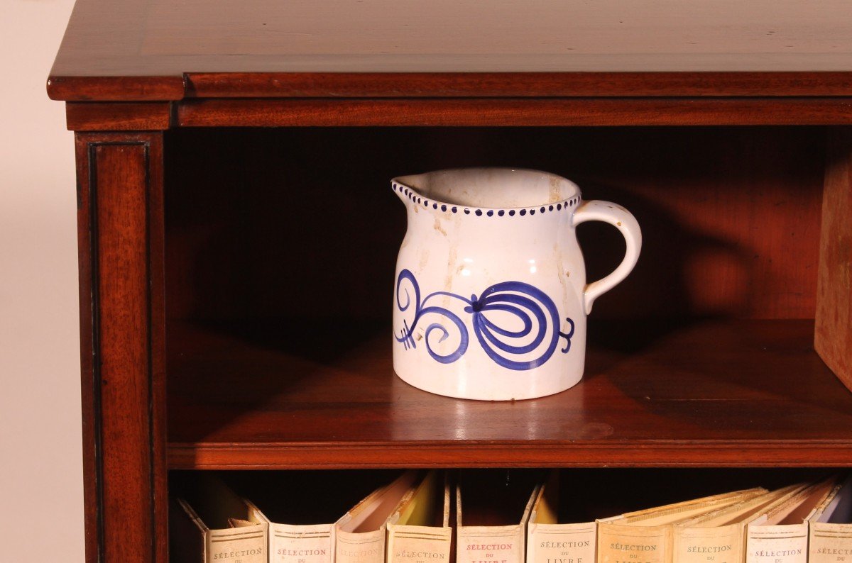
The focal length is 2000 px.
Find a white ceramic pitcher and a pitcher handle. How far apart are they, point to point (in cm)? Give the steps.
White ceramic pitcher: pixel (497, 282), depth ≈ 139.7 cm
Pitcher handle: pixel (625, 231), depth ≈ 142.4 cm
Gap across the image ≈ 10.0 cm
Depth gap = 142.4 - 139.7 = 2.7 cm
Straight-line distance = √(gap across the image² + depth gap²) = √(10.0² + 2.7²) = 10.4 cm
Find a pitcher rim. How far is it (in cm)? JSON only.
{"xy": [485, 209], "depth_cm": 139.4}
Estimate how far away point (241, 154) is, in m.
1.61
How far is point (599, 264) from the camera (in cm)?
165.3
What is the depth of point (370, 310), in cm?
164.9
